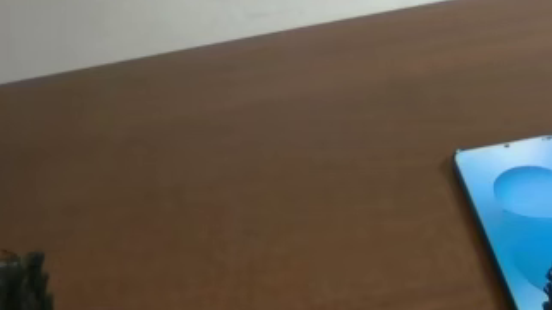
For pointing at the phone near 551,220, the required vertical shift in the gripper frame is down.
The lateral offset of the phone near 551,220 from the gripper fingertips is 0.136 m to the right.
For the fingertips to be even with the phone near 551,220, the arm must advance 0.178 m.
